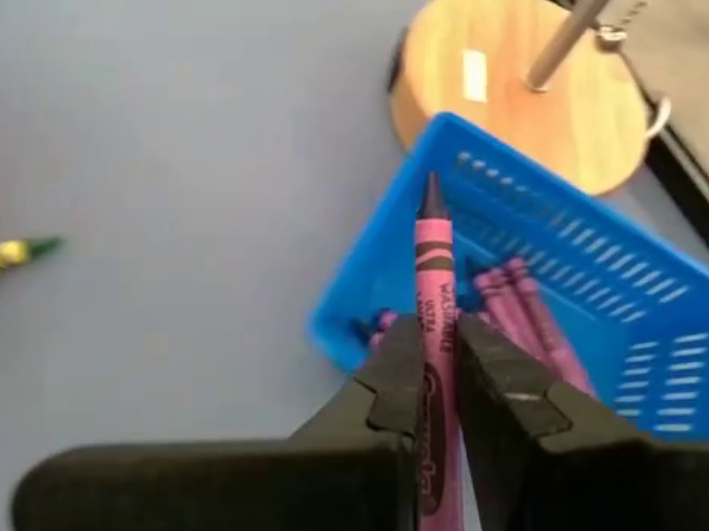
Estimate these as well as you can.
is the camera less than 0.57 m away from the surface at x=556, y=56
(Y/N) Y.
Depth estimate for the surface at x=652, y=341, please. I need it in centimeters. 22.8 cm.
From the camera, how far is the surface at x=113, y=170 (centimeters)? 22.8 cm.
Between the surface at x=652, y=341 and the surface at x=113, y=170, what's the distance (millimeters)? 259 mm.
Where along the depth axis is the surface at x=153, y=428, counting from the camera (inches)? 7.6 in.
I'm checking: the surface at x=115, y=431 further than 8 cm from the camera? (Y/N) Y.
